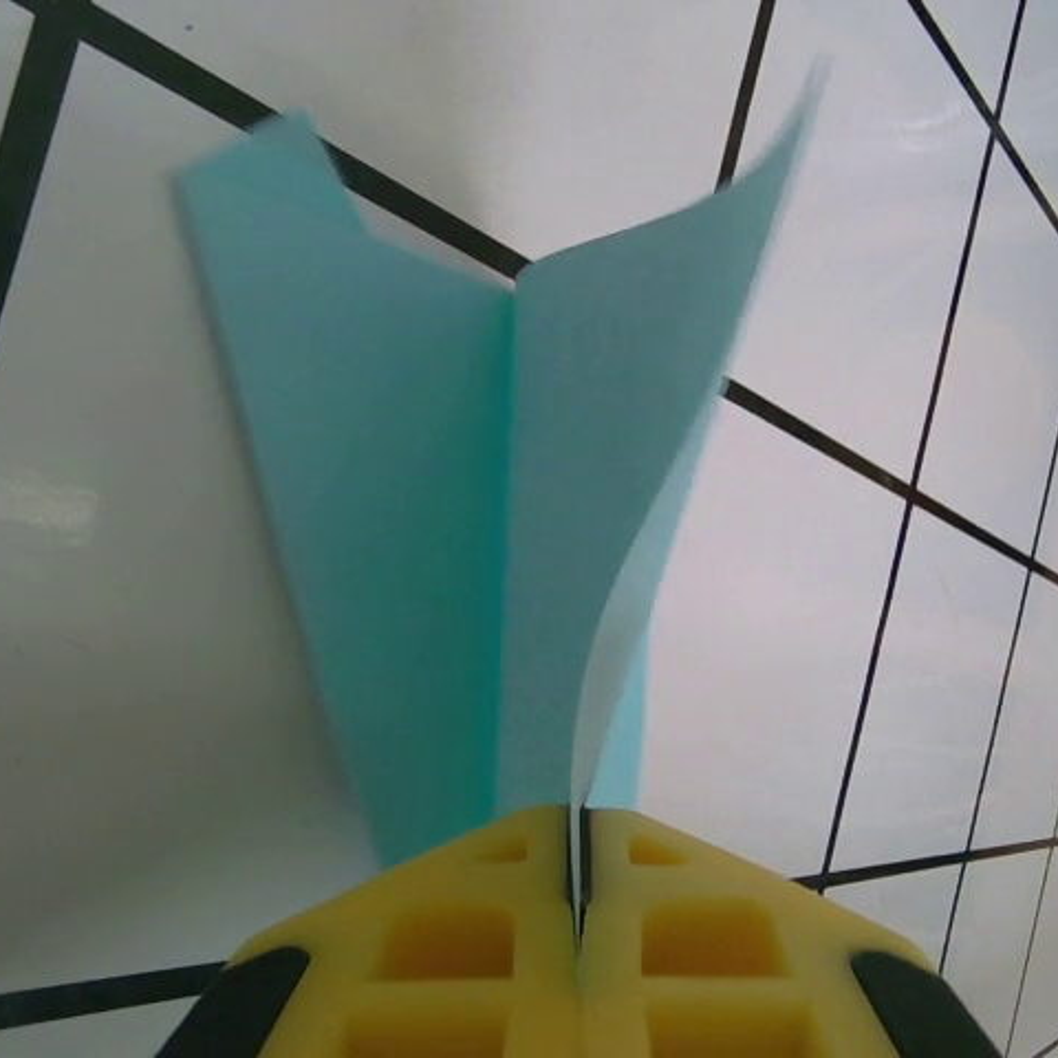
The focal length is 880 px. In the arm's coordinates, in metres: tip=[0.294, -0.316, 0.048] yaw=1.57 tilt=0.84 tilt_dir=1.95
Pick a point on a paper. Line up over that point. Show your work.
Paper: pixel (474, 450)
Spot straight below the gripper: (387, 751)
Error right in the picture ≈ 0.016 m
Error up in the picture ≈ 0.040 m
Picture right, in the arm's axes = (cos(yaw), sin(yaw)) = (cos(1.57), sin(1.57)) = (0.001, 1.000)
Picture up, in the arm's axes = (-sin(yaw), cos(yaw)) = (-1.000, 0.001)
Move = error right × picture right + error up × picture up = 0.016 × (0.001, 1.000) + 0.040 × (-1.000, 0.001) = (-0.040, 0.016) m
Goal = tip + move = (0.294, -0.316) + (-0.040, 0.016) = (0.254, -0.300) m
Distance to move = √((-0.040)² + 0.016²) = 0.043 m
Lined up to begin with (within 0.02 m)? 0.043 ≥ 0.02, so no
